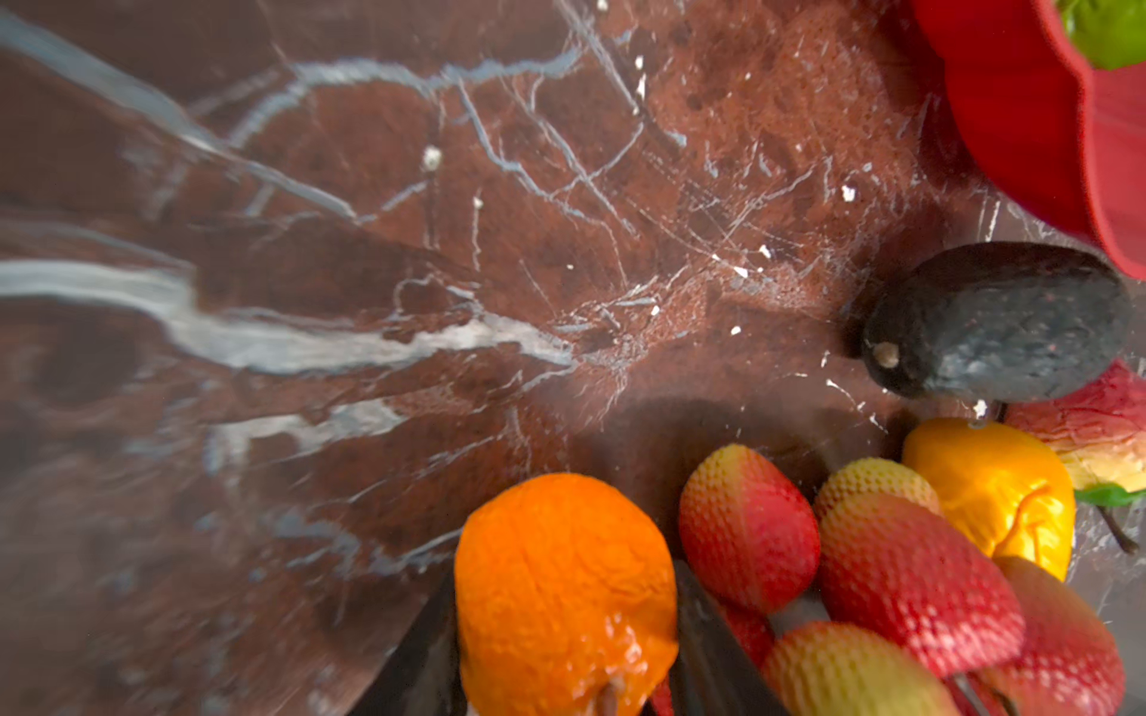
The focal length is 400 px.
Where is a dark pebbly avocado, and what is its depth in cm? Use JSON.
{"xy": [1004, 321], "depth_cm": 11.2}
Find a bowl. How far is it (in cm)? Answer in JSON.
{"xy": [1048, 115], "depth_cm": 10.6}
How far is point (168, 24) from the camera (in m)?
0.074
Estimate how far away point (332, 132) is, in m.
0.085
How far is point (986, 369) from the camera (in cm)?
11.4
